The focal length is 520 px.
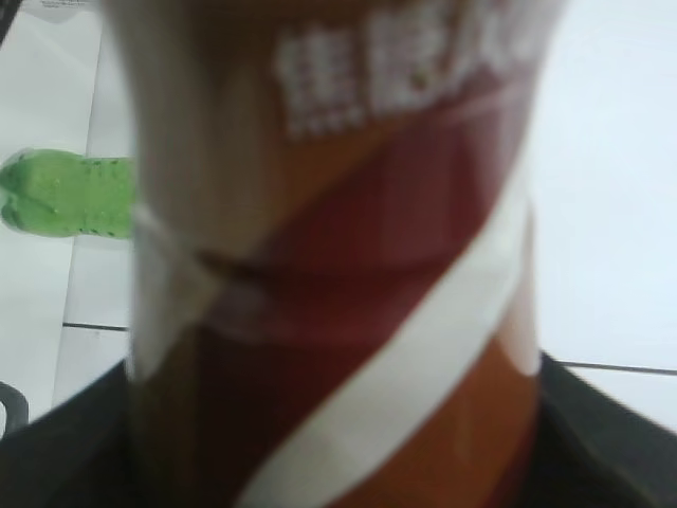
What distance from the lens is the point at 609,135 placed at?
1.512 feet

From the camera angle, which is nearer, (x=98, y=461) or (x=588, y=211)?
(x=98, y=461)

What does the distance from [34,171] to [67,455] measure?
0.35 m

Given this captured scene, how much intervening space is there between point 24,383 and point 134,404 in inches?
14.27

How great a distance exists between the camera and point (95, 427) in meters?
0.07

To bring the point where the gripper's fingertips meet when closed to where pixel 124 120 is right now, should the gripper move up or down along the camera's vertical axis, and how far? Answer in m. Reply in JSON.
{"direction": "up", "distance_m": 0.130}

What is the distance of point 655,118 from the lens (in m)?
0.45

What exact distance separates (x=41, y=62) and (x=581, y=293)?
473 millimetres

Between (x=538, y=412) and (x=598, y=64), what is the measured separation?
0.47 m

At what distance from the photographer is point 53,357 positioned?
0.41m

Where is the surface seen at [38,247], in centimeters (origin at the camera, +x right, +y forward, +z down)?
(-21.9, 37.9, 0.9)

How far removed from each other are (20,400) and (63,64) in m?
0.25

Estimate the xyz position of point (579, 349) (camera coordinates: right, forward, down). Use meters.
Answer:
(0.211, 0.464, 0.102)

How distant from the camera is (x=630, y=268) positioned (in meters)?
0.45

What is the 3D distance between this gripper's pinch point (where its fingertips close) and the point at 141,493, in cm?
5.5

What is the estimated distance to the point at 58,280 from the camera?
0.40m

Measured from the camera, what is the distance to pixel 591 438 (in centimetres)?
6.8

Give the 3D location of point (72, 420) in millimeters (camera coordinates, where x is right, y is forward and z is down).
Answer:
(-39, 75, 27)

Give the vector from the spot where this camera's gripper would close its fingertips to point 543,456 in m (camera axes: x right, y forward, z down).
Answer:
(0.029, -0.050, 0.005)

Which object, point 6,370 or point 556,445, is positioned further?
point 6,370

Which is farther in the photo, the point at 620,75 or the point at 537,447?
the point at 620,75

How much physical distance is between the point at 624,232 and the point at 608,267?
0.03 metres

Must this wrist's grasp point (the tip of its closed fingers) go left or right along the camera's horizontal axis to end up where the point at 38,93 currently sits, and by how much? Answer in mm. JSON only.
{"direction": "left", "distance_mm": 218}

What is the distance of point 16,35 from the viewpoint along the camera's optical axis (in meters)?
0.35

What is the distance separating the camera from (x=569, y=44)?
457 mm
